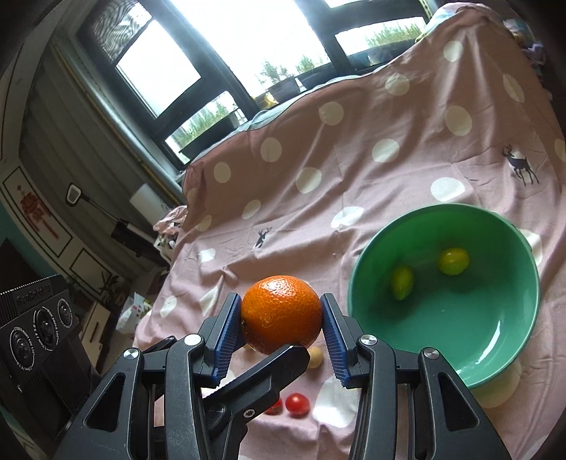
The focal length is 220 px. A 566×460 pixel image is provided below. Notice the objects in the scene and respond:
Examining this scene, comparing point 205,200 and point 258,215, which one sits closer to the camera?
point 258,215

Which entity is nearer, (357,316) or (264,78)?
(357,316)

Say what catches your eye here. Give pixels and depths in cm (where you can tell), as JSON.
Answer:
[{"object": "green bowl", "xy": [495, 318]}, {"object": "large orange", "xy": [281, 315], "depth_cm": 9.6}]

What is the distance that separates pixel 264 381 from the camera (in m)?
0.075

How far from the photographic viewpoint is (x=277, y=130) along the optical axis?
55.9 centimetres

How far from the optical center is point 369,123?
0.447m

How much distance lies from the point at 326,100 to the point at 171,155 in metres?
1.226

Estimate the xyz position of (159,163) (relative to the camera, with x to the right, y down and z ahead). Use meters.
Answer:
(-0.765, -0.494, 1.135)

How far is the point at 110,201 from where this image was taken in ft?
4.249

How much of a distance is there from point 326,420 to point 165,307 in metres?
0.518

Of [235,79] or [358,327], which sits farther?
[235,79]

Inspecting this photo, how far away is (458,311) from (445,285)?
0.040 metres

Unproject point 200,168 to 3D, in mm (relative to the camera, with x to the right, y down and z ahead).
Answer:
(-284, -260, 693)

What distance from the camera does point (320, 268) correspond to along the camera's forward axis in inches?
13.75

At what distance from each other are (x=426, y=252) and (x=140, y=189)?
1.344 metres

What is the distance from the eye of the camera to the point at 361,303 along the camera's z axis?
21.6cm

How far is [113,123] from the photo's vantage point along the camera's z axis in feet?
2.803

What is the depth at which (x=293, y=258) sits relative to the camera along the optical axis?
378 mm
